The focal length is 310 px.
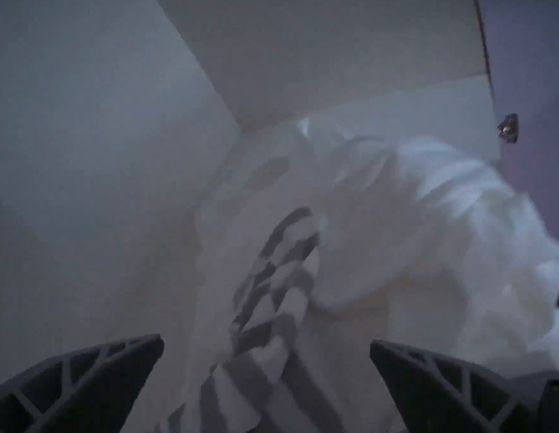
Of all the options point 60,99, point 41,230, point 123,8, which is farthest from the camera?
point 123,8

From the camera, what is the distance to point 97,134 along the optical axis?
18.27 inches

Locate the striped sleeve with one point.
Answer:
[256,381]

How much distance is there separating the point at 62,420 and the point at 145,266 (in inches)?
19.54

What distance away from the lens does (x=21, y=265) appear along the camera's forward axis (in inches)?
13.99

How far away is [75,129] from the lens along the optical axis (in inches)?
17.13

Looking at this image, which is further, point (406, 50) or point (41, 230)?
point (406, 50)

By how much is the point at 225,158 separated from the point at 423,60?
1.414 ft

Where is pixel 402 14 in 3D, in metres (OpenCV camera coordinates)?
(0.195, -0.321, 0.474)

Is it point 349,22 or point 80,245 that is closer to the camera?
point 80,245

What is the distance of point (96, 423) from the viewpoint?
6.6 cm

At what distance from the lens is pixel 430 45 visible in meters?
0.495

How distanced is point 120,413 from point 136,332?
0.428 metres

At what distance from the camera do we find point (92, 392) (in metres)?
0.067

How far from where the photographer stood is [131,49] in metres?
0.523

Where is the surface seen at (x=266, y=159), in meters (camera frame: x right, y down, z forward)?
(-0.023, -0.109, 0.594)

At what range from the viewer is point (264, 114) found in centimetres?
70.6

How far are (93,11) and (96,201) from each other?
1.040ft
